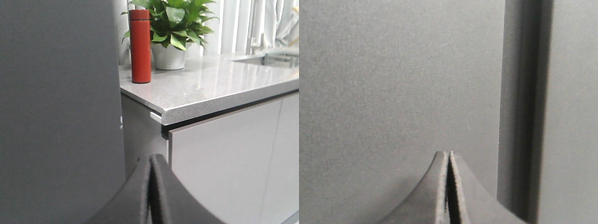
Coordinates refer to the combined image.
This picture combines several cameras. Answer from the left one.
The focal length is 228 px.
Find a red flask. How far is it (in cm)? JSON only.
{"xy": [140, 46], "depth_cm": 81.5}
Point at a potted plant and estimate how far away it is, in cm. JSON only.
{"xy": [170, 28], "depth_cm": 93.8}
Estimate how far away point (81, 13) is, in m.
0.39
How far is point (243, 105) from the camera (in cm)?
77.3
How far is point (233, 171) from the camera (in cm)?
85.2
